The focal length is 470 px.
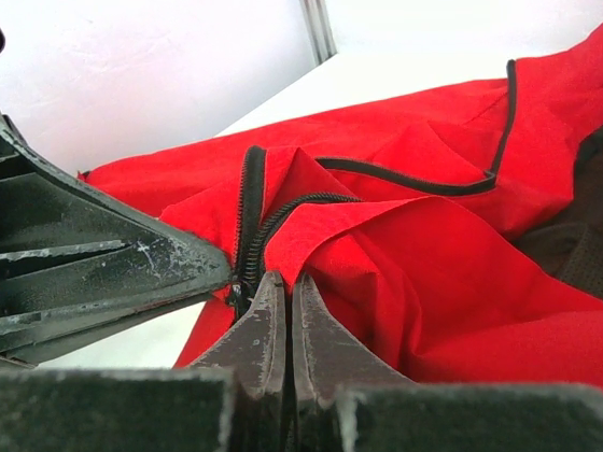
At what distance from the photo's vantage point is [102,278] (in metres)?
0.153

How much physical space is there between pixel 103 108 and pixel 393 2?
0.463 meters

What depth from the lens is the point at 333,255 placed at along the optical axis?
137 mm

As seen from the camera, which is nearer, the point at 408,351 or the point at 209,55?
the point at 408,351

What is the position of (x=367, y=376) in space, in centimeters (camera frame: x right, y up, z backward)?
(1.1, -2.4, -7.4)

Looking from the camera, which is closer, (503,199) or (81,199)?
(81,199)

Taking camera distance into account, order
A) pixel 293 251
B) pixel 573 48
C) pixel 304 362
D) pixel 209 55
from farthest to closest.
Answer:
pixel 209 55
pixel 573 48
pixel 293 251
pixel 304 362

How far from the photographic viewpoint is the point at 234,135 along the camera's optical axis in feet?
2.075

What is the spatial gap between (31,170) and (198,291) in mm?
73

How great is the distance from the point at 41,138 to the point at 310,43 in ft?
1.657

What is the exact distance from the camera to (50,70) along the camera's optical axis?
1.858ft

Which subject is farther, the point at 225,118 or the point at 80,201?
the point at 225,118

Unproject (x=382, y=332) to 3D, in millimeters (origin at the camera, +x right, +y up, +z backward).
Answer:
(24, -32, -140)

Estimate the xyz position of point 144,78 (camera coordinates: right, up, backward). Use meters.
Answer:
(-0.223, 0.210, -0.656)

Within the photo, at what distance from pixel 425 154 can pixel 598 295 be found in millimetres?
212

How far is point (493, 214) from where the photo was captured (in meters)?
0.328

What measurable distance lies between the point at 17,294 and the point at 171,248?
1.97 inches

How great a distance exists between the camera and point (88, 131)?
2.034ft

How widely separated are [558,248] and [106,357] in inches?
14.10

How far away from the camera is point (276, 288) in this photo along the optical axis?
12.5 centimetres

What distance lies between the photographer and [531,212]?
34.1cm

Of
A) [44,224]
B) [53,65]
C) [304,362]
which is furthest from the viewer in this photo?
[53,65]

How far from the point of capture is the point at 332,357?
8.2 centimetres
